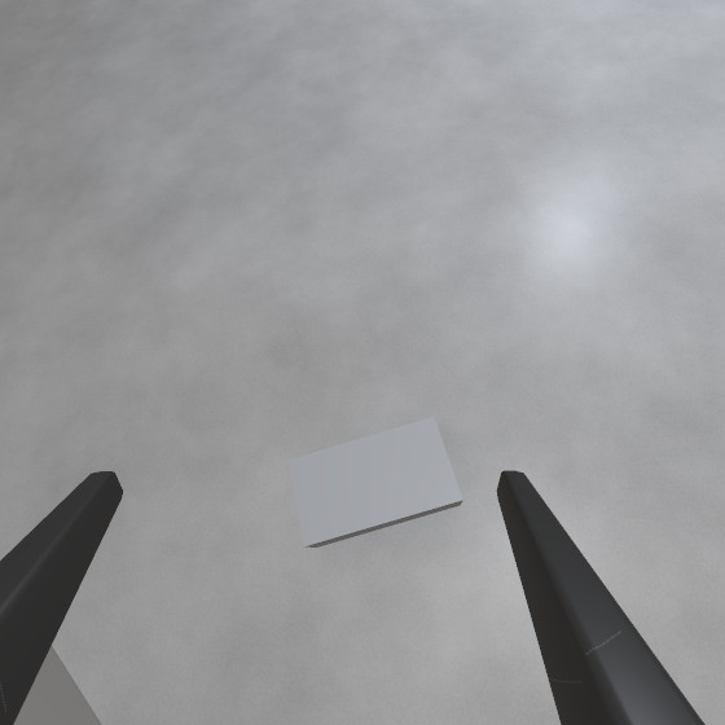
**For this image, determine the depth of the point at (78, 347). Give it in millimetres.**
231

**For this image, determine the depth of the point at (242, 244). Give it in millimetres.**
243

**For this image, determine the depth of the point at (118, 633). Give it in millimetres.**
171

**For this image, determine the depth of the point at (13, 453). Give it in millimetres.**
210

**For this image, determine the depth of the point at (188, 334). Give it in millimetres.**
224

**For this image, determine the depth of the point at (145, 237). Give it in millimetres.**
256

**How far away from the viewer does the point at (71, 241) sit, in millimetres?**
264

